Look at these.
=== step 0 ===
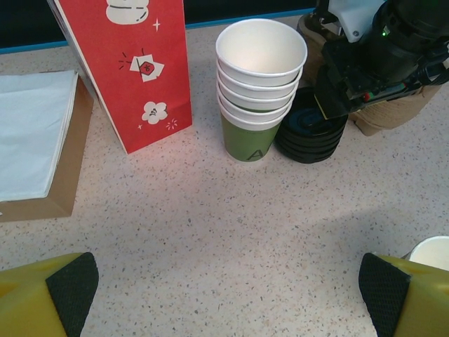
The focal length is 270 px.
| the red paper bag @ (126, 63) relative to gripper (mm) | left: 110, up: 41 and forward: 238 |
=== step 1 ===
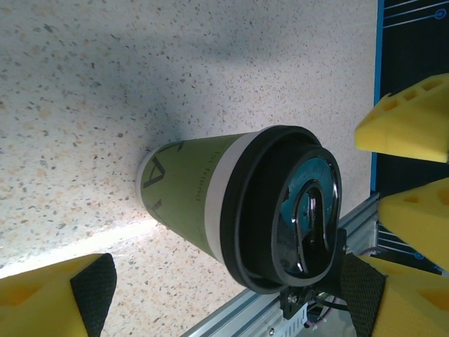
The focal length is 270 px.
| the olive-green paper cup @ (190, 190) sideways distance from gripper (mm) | left: 20 |
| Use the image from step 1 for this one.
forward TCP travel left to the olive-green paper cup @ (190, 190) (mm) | 53 |
